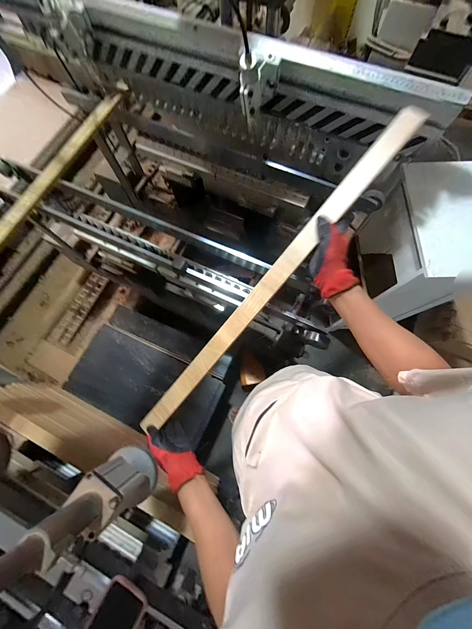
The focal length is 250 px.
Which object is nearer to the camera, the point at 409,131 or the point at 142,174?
the point at 409,131

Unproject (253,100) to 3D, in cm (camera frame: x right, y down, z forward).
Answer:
(4.1, -49.4, 57.8)

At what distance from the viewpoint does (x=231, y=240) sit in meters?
1.197

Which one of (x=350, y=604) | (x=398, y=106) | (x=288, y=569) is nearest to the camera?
(x=350, y=604)

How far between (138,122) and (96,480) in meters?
1.059

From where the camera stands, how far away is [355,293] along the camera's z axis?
0.435 metres

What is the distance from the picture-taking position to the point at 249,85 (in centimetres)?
54.3

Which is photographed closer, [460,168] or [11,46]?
[460,168]

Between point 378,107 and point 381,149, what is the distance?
16.2 centimetres

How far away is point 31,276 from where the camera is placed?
150.5cm

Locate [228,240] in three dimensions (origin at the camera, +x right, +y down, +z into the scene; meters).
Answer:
(-0.036, -0.354, 1.201)

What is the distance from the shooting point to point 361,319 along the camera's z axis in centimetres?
43.4

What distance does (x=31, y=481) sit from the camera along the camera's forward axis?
64.4cm

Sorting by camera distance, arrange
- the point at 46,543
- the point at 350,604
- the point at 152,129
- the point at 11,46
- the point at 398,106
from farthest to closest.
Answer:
the point at 11,46
the point at 152,129
the point at 398,106
the point at 46,543
the point at 350,604

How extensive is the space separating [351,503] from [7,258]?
6.505 feet

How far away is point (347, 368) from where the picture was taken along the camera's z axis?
96.3 centimetres

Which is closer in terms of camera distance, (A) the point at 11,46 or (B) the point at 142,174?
(B) the point at 142,174

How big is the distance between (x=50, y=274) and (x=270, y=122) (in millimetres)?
1552

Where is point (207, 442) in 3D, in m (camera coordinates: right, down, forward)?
(-0.150, 0.666, 1.306)

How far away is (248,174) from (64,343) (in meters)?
1.291

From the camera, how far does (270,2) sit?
0.660m

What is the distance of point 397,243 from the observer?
0.857 metres

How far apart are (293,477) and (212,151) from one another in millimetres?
939
